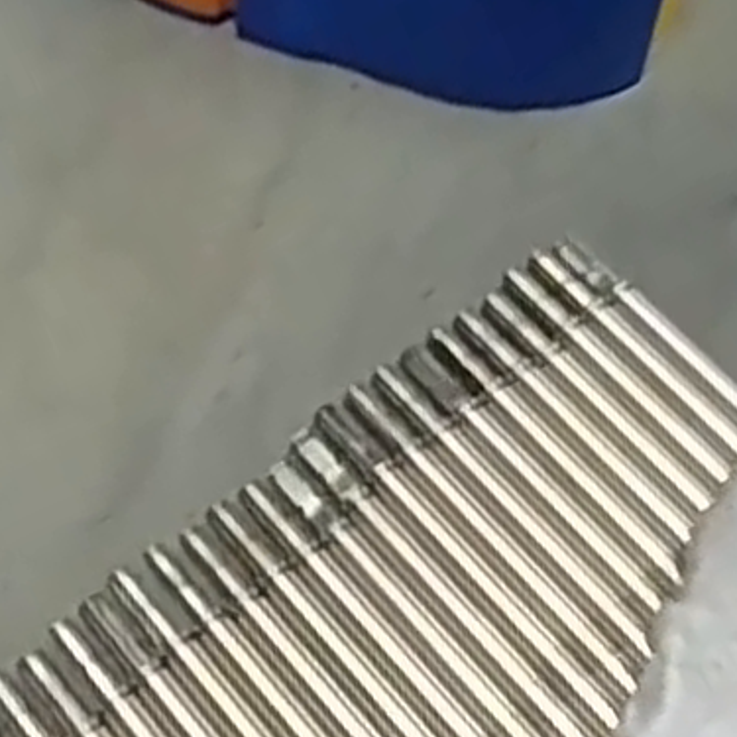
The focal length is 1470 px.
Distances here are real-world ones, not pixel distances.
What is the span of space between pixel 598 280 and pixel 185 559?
114 millimetres

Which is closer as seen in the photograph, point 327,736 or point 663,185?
point 327,736

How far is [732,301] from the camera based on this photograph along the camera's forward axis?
13.47 inches

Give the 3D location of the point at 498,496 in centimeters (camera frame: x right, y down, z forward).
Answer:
(2.8, 2.7, 31.1)

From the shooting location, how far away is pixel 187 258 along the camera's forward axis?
0.344 metres

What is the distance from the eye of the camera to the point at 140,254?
0.344 metres

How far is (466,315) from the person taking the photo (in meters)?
0.334

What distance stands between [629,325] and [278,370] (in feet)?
0.263

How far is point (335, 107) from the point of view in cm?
36.4

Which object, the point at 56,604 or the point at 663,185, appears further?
the point at 663,185

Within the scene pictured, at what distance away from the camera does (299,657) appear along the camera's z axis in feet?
0.962

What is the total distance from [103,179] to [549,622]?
151 millimetres

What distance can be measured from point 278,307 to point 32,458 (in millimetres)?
64

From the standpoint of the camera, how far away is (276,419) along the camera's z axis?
12.64 inches

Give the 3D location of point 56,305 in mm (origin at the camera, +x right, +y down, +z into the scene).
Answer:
(-71, -14, 336)

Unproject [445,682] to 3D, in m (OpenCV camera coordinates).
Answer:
(0.015, 0.063, 0.291)

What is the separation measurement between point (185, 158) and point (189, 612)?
117mm

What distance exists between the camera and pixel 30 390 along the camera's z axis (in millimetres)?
325

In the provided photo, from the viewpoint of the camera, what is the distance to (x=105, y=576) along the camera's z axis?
302 mm

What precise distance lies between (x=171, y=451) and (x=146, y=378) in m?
0.019
